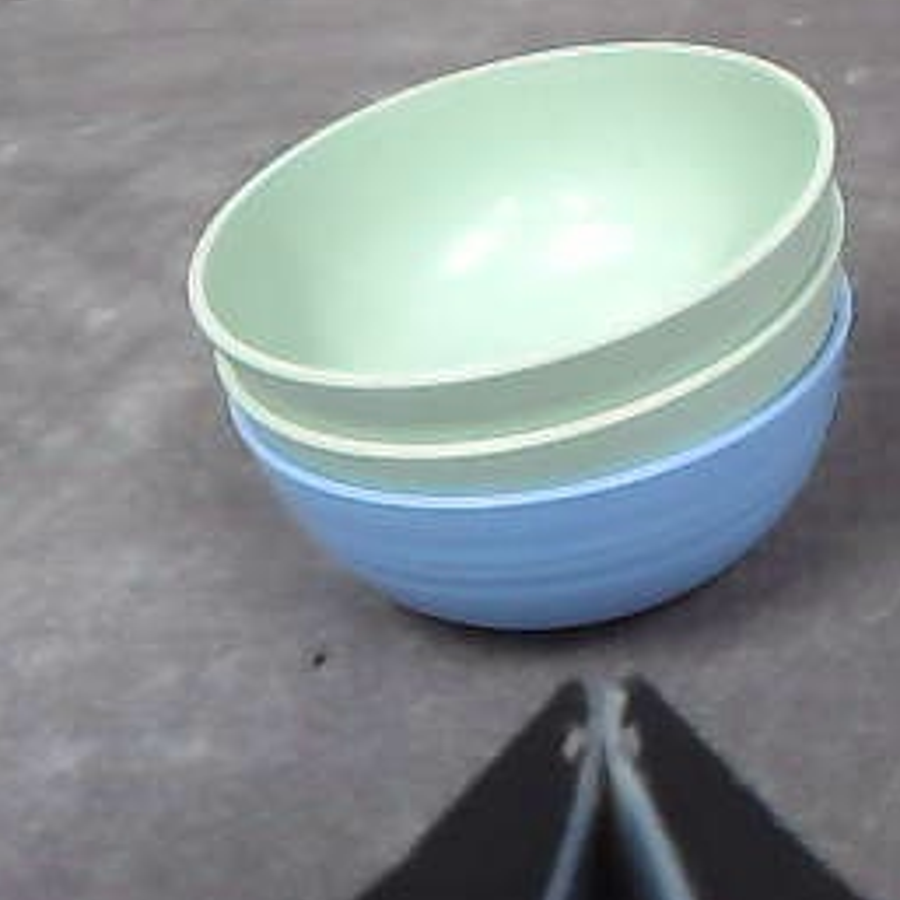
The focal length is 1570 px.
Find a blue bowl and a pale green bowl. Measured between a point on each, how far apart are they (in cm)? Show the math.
Blue bowl: at (590, 551), depth ≈ 29.8 cm
Pale green bowl: at (513, 246), depth ≈ 38.3 cm
Difference across the image ≈ 7.0 cm
Depth difference = 38.3 - 29.8 = 8.5 cm
Total distance = √(difference across the image² + depth difference²) = √(7.0² + 8.5²) = 11.0 cm
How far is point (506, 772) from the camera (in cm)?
11.0
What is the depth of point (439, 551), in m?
0.297
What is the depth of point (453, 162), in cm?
37.6
